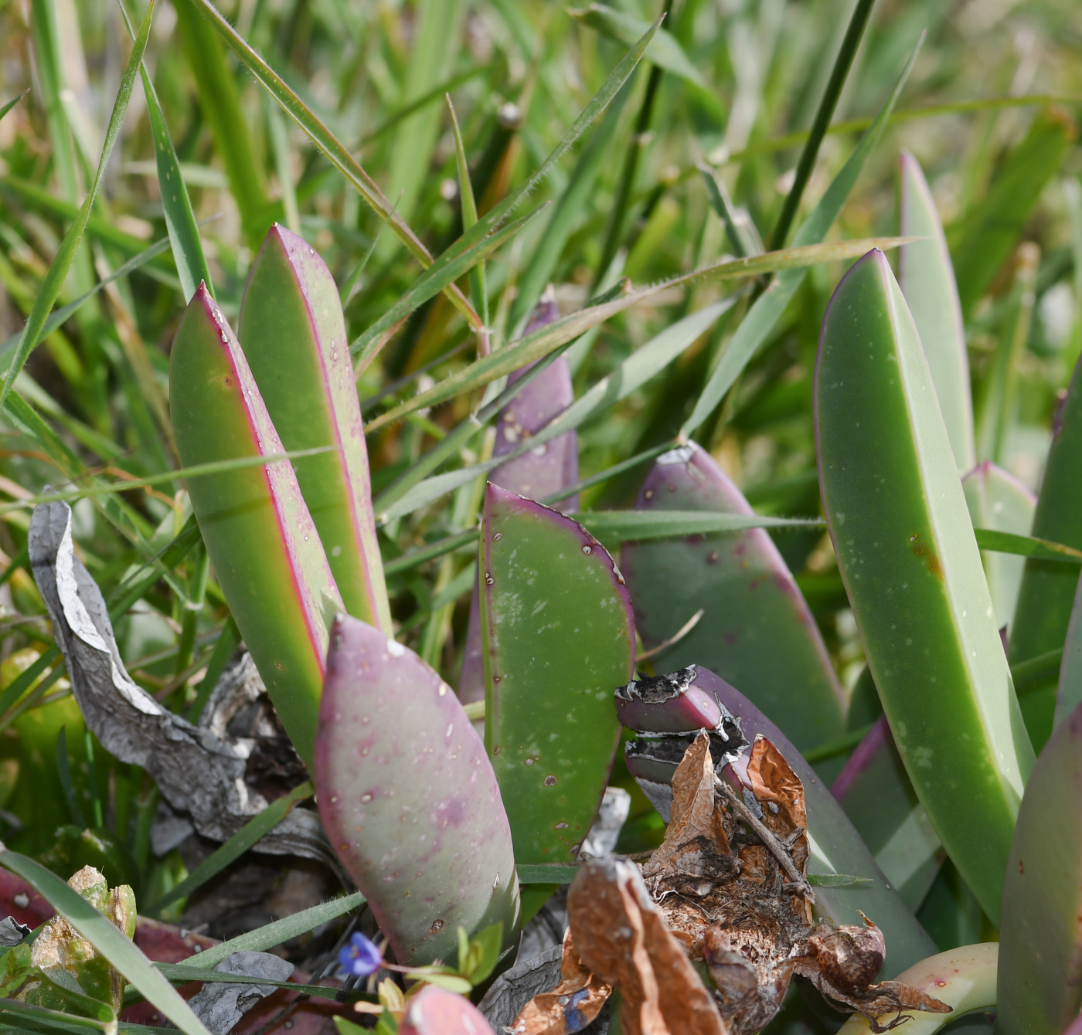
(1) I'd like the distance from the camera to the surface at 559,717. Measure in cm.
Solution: 17.6 centimetres.
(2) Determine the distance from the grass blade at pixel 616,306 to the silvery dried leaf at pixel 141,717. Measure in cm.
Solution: 7.2 centimetres.
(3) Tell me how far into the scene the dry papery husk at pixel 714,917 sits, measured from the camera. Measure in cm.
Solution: 16.1 centimetres.
